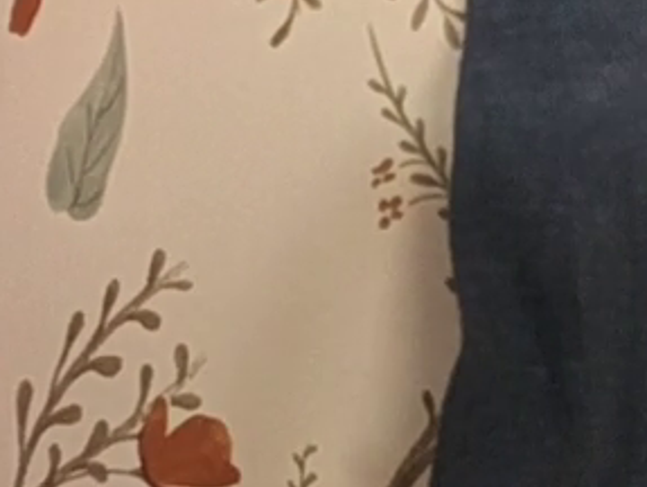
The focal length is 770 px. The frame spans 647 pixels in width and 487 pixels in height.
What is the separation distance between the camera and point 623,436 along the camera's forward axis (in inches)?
3.39

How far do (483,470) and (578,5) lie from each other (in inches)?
2.40

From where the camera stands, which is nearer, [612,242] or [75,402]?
[612,242]

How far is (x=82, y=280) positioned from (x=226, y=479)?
0.04 metres

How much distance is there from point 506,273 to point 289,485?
1.61 inches

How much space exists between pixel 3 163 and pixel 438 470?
8.3 centimetres

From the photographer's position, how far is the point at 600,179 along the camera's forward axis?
89 millimetres

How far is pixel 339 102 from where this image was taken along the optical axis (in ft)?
0.34

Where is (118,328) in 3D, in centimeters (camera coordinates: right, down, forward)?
(-3.0, 1.2, 11.1)

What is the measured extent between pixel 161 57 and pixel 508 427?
7.2 cm

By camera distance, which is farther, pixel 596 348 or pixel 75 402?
pixel 75 402

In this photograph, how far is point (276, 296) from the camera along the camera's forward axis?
10.3 centimetres

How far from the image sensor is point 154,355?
0.356 ft

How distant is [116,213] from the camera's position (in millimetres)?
112

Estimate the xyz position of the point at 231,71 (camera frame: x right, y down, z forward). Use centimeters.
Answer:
(-1.4, -2.4, 10.8)

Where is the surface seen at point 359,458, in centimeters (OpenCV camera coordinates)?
(0.4, 2.8, 9.8)

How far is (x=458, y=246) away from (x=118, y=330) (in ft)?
0.17

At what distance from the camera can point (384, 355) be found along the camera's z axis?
3.86 inches

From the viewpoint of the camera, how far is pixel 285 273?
103 mm

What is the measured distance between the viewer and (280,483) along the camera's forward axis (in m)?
0.10
